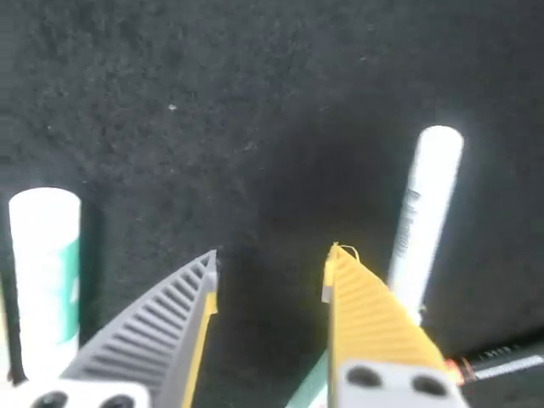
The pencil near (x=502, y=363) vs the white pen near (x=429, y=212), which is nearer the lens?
white pen
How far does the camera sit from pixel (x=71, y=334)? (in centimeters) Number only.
15.1
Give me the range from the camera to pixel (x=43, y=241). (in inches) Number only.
5.1
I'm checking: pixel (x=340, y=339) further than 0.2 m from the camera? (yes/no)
no
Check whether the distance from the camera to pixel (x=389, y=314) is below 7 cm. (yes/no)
no
